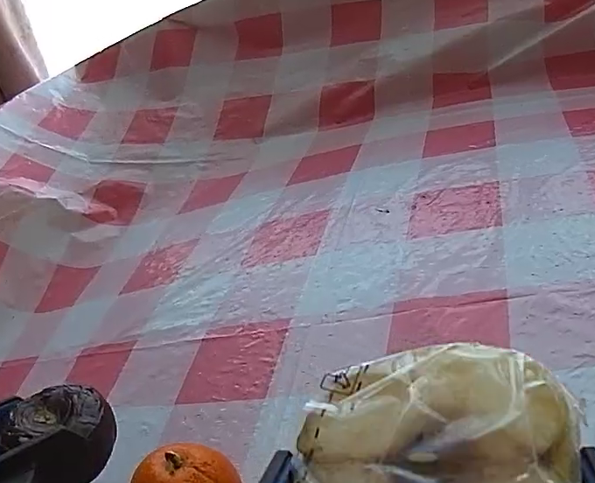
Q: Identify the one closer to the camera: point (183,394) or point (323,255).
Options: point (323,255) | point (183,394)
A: point (183,394)
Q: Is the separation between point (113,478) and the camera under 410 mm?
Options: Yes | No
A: Yes
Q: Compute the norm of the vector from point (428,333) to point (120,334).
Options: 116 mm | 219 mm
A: 219 mm
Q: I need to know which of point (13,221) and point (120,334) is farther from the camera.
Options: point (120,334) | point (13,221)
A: point (13,221)
